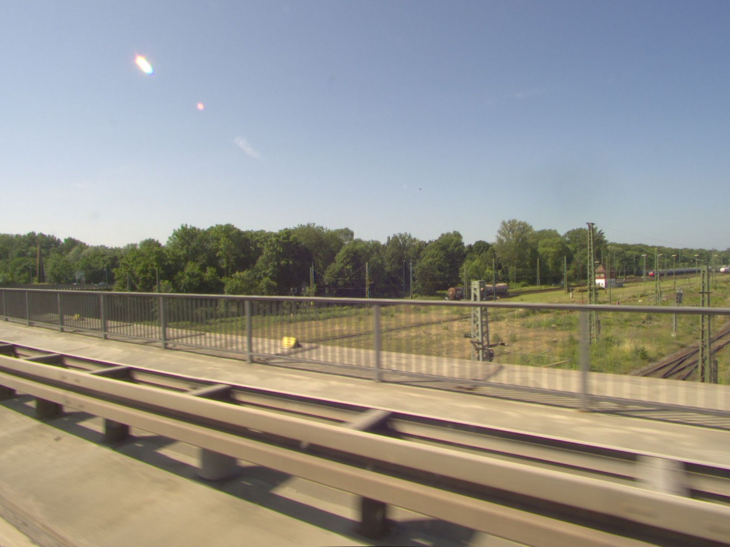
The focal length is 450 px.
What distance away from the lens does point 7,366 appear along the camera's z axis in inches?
170

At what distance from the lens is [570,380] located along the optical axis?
36.9 metres

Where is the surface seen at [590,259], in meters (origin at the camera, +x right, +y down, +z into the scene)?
(26.45, -1.60, 52.18)

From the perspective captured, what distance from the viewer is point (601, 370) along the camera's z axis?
39.4 meters

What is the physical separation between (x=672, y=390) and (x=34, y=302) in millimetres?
41121

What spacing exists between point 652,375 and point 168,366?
145ft

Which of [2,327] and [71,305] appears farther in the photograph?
[2,327]

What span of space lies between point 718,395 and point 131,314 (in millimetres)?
37036

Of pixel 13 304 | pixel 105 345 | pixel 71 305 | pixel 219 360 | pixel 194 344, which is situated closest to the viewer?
pixel 219 360

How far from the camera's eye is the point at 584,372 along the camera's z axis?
3898 cm

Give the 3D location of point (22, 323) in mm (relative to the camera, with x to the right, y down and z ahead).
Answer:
(-9801, 1386, 12924)

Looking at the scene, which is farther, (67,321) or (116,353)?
(67,321)

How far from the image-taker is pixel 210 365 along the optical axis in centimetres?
679

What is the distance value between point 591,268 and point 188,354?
2101 inches

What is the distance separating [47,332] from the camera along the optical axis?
35.3ft

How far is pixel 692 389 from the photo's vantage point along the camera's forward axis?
34.8 meters

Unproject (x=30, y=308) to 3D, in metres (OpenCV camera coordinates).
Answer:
(-9.25, 0.93, 12.50)

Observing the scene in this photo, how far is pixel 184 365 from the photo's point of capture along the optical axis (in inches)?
267

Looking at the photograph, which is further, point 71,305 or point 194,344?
point 71,305

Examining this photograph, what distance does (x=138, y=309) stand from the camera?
884 cm

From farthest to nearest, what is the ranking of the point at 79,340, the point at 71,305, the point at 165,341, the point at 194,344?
1. the point at 71,305
2. the point at 79,340
3. the point at 165,341
4. the point at 194,344

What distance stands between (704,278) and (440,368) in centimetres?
2211

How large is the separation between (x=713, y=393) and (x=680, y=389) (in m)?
5.16
